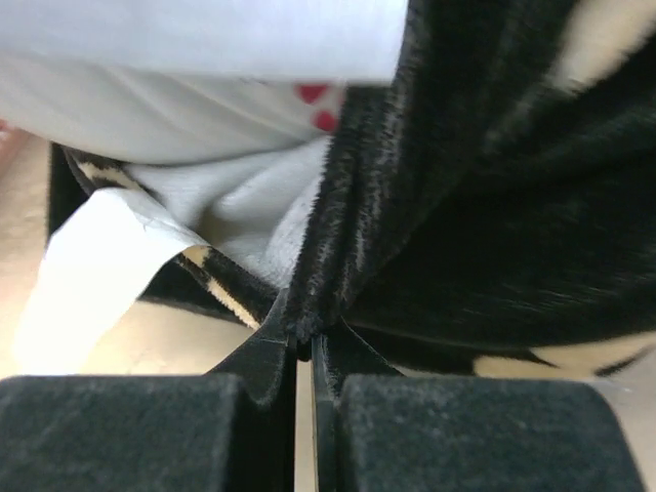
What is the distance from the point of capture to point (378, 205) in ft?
0.329

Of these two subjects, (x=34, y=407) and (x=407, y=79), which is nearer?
(x=34, y=407)

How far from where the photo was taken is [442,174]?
108 millimetres

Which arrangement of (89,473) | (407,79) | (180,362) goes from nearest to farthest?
(89,473), (407,79), (180,362)

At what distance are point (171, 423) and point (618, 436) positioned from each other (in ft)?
0.107

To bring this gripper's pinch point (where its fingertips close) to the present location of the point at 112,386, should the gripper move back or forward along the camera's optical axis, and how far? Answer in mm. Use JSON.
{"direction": "back", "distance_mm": 116}

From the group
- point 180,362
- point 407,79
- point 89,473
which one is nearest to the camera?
point 89,473

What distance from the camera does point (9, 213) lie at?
0.413m

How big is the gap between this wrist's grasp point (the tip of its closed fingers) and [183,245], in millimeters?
46

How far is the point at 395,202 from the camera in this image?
0.333ft

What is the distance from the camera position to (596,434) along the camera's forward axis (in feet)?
0.106

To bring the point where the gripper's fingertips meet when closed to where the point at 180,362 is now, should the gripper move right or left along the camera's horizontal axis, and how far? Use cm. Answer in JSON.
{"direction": "left", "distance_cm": 8.9}

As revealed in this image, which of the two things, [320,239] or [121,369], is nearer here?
[320,239]

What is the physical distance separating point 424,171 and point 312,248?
0.031m

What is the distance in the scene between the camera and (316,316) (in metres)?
0.106

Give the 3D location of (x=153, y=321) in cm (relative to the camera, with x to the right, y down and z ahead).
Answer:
(-12.5, 5.4, 31.2)

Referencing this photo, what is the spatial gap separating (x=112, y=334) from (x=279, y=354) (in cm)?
26.4

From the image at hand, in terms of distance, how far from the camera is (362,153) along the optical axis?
3.87 inches

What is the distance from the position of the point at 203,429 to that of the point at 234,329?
0.917 feet

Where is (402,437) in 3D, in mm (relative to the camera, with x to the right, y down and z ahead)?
(5, 14, 32)

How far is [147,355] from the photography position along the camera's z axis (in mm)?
294

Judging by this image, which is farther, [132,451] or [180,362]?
[180,362]

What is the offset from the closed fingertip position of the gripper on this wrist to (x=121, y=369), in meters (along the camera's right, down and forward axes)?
(-0.130, 0.065, 0.139)

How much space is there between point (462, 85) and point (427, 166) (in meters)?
0.018

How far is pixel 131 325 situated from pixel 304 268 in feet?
0.827

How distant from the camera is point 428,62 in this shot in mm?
90

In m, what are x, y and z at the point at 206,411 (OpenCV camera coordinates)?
(-0.009, 0.012, 0.032)
